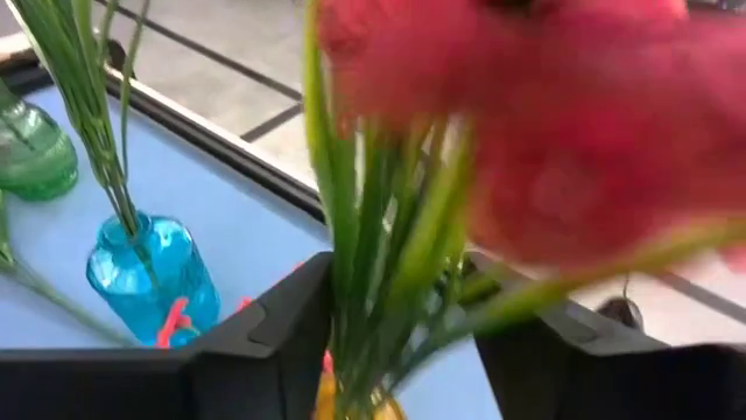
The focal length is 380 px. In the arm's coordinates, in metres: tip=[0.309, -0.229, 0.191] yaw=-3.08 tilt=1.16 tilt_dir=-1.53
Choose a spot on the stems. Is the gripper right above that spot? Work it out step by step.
Stems: pixel (391, 291)
Spot straight below the gripper: (407, 270)
Offset right in the picture ≈ -0.006 m
Offset up in the picture ≈ -0.017 m
Picture right, in the arm's axes = (cos(yaw), sin(yaw)) = (cos(-3.08), sin(-3.08)) = (-0.998, -0.062)
Picture up, in the arm's axes = (-sin(yaw), cos(yaw)) = (0.062, -0.998)
Move = offset right × picture right + offset up × picture up = -0.006 × (-0.998, -0.062) + (-0.017) × (0.062, -0.998) = (0.005, 0.017) m
Goal = tip + move = (0.309, -0.229) + (0.005, 0.017) = (0.314, -0.212) m
Distance to move = √(0.005² + 0.017²) = 0.018 m
Lined up (within 0.02 m)? 0.018 < 0.02, so yes
